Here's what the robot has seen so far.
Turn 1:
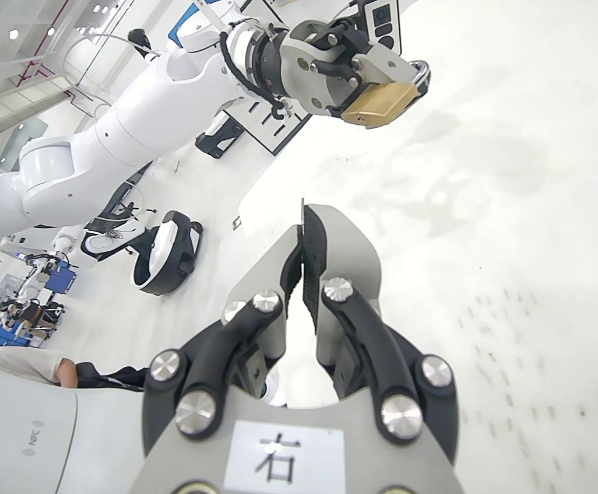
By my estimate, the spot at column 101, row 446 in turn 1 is 342 millimetres from the camera.
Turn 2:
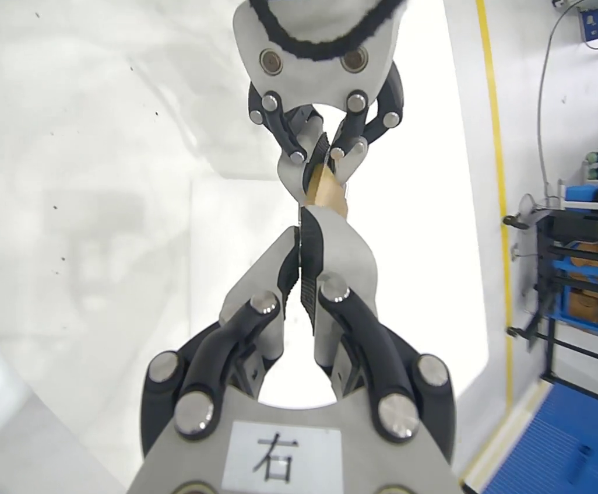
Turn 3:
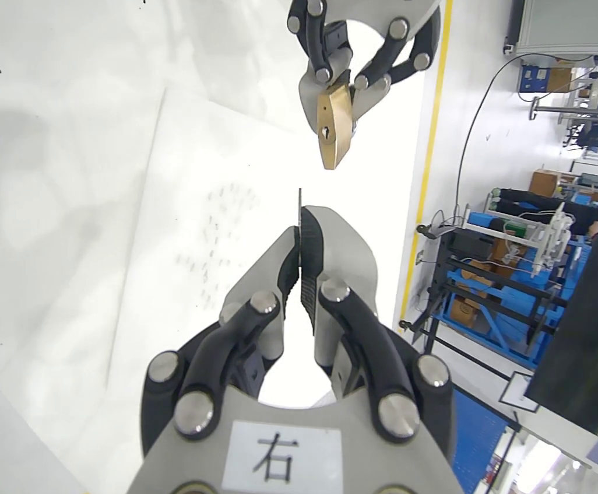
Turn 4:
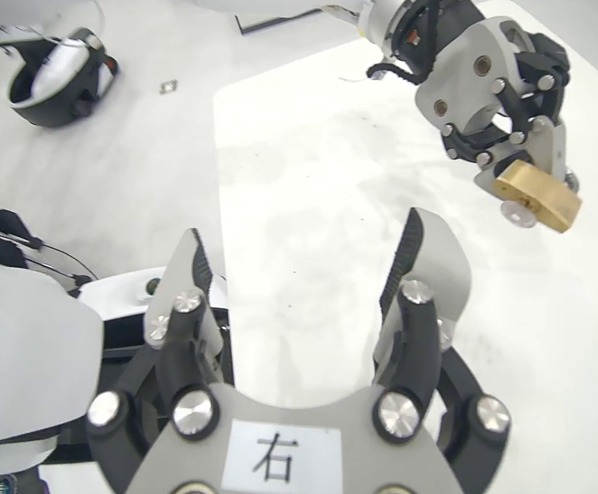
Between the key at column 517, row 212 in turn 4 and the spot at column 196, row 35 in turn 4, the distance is 2641 millimetres.
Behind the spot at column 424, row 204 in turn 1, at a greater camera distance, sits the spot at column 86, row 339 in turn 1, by 3091 millimetres.
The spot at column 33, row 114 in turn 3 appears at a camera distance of 165 millimetres.
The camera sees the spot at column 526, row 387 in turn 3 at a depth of 2278 millimetres.
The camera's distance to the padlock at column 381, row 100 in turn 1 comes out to 196 millimetres.
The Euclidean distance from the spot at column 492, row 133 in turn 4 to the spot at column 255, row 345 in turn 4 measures 299 millimetres.
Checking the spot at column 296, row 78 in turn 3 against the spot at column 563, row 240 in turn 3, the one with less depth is the spot at column 296, row 78 in turn 3.
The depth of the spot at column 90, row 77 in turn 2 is 190 millimetres.
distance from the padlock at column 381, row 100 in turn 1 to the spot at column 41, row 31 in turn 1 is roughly 6872 millimetres
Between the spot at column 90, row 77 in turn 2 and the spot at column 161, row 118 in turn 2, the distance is 60 millimetres.
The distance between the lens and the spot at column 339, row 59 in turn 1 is 200 millimetres.
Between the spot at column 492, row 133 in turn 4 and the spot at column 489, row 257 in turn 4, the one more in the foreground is the spot at column 492, row 133 in turn 4.
